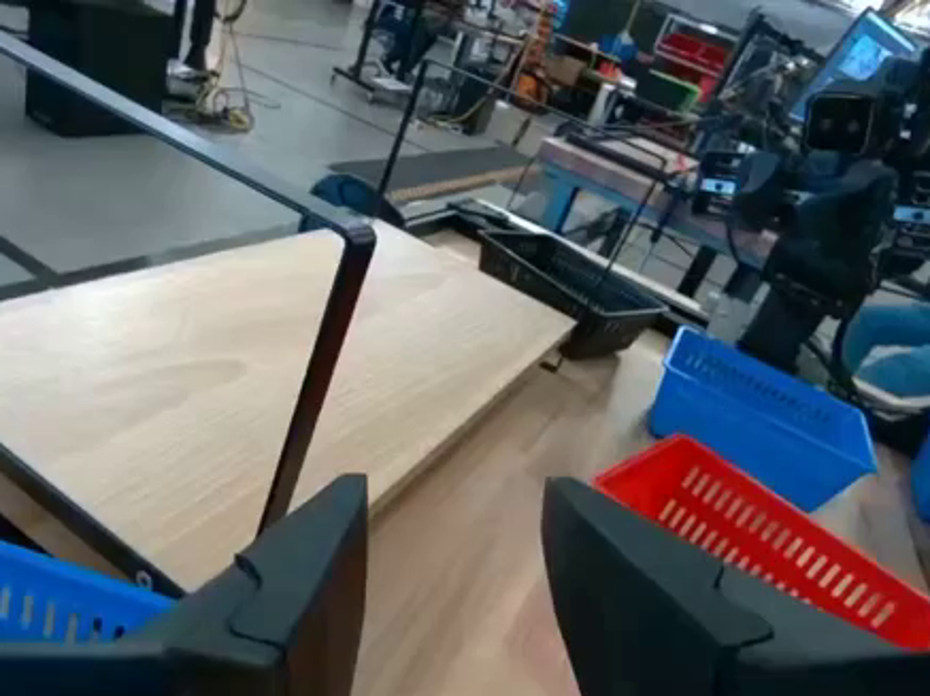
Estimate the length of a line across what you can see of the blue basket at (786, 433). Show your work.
Real span ≈ 14.1 cm
Edge pixels: (665, 376), (861, 474)
Apparent span = √((861 − 665)² + (474 − 376)²) = 219 px
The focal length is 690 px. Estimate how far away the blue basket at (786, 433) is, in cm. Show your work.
Depth = focal length × real span ÷ apparent span = 690 × 14.1 ÷ 219 = 44.4 cm
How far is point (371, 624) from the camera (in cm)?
28.9
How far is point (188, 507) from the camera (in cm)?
24.9
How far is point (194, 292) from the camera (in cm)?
38.3
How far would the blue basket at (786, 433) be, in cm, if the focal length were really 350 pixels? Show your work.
Depth = focal length × real span ÷ apparent span = 350 × 14.1 ÷ 219 = 22.5 cm
